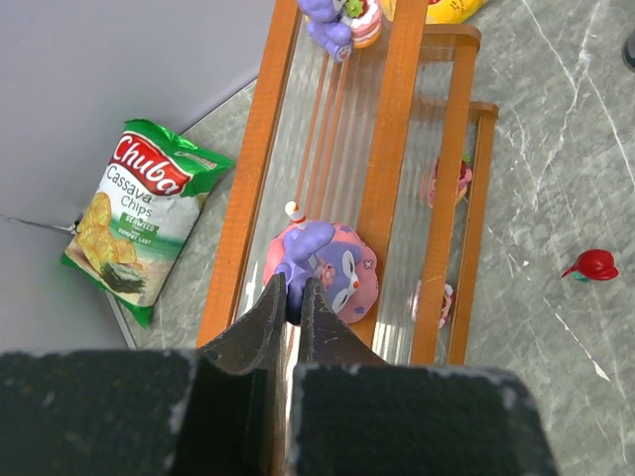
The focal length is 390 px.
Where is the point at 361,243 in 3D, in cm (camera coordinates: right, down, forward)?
(2.2, 0.1, 19.1)

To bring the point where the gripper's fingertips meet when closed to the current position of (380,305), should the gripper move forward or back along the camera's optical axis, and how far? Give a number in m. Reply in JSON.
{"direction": "forward", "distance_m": 0.069}

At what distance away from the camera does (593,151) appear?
473mm

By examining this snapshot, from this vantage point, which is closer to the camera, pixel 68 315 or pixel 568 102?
pixel 568 102

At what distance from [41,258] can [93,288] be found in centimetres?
9.1

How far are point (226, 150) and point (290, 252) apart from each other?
0.487 m

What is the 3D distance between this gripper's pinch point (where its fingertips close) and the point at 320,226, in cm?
2.6

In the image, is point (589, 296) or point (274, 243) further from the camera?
point (589, 296)

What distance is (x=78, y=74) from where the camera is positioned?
462 mm

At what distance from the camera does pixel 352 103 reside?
25.3 cm

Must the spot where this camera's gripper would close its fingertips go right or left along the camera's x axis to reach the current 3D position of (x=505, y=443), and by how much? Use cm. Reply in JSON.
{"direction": "right", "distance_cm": 2.0}

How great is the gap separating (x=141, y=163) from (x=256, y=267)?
0.350m

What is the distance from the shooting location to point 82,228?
535 mm

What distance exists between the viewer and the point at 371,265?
192 mm

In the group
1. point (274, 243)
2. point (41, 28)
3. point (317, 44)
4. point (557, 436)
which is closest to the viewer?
point (274, 243)

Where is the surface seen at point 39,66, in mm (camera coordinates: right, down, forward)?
(-309, -194, 429)

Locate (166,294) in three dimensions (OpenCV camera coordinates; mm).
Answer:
(-224, 80, 578)

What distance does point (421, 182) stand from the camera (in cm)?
36.3

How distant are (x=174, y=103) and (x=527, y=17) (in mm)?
516

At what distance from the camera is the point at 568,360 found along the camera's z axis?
1.435 ft

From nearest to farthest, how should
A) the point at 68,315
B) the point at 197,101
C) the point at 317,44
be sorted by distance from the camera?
the point at 317,44
the point at 68,315
the point at 197,101

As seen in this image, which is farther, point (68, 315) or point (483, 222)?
point (68, 315)

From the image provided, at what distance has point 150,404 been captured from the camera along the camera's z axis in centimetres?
3.1

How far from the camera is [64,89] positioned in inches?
18.40

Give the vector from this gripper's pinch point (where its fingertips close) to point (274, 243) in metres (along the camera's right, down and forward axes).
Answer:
(-0.012, -0.016, 0.019)

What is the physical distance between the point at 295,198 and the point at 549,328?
372 mm

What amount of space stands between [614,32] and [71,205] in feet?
2.694
